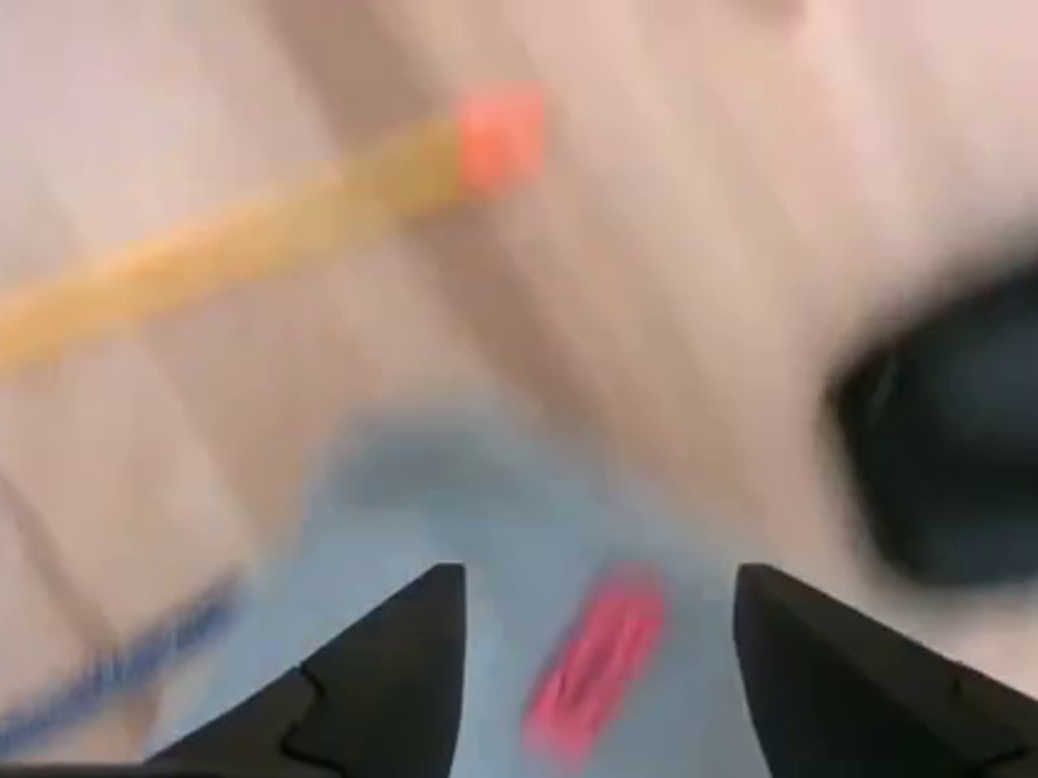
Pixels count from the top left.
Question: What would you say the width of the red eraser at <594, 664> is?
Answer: 23 millimetres

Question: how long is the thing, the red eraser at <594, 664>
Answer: 59 millimetres

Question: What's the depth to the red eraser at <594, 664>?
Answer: 227 millimetres

